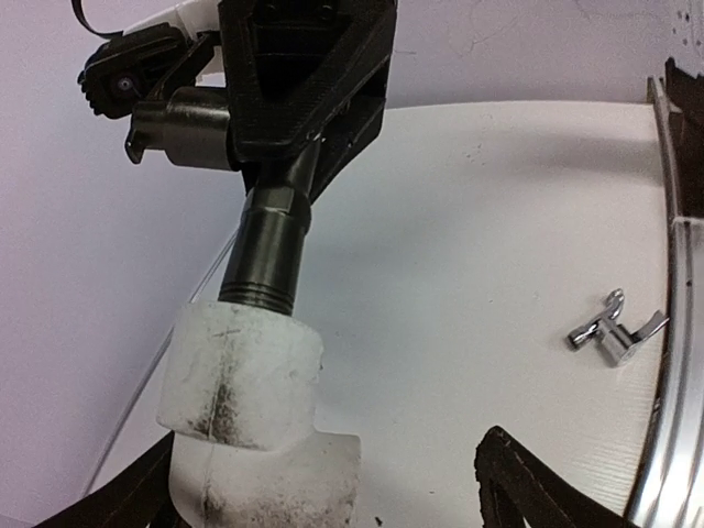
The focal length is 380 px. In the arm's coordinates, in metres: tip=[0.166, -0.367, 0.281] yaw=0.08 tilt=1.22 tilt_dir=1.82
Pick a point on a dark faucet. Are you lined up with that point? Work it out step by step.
Dark faucet: at (266, 249)
Spot straight below the gripper: (343, 447)
Error right in the picture ≈ 0.000 m
Error up in the picture ≈ 0.036 m
Picture right, in the arm's axes = (cos(yaw), sin(yaw)) = (cos(0.08), sin(0.08)) = (0.997, 0.080)
Picture up, in the arm's axes = (-sin(yaw), cos(yaw)) = (-0.080, 0.997)
Move = error right · picture right + error up · picture up = 0.000 · (0.997, 0.080) + 0.036 · (-0.080, 0.997) = (-0.003, 0.036) m
Goal = tip + move = (0.166, -0.367) + (-0.003, 0.036) = (0.163, -0.331) m
Distance to move = √((-0.003)² + 0.036²) = 0.036 m
Lined up (within 0.02 m)? 0.036 ≥ 0.02, so no
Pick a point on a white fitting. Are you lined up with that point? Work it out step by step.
White fitting: at (244, 387)
Spot straight below the gripper: (343, 447)
Error right in the picture ≈ -0.002 m
Error up in the picture ≈ 0.002 m
Picture right, in the arm's axes = (cos(yaw), sin(yaw)) = (cos(0.08), sin(0.08)) = (0.997, 0.080)
Picture up, in the arm's axes = (-sin(yaw), cos(yaw)) = (-0.080, 0.997)
Move = error right · picture right + error up · picture up = -0.002 · (0.997, 0.080) + 0.002 · (-0.080, 0.997) = (-0.002, 0.002) m
Goal = tip + move = (0.166, -0.367) + (-0.002, 0.002) = (0.164, -0.365) m
Distance to move = √((-0.002)² + 0.002²) = 0.003 m
Lined up (within 0.02 m)? 0.003 < 0.02, so yes
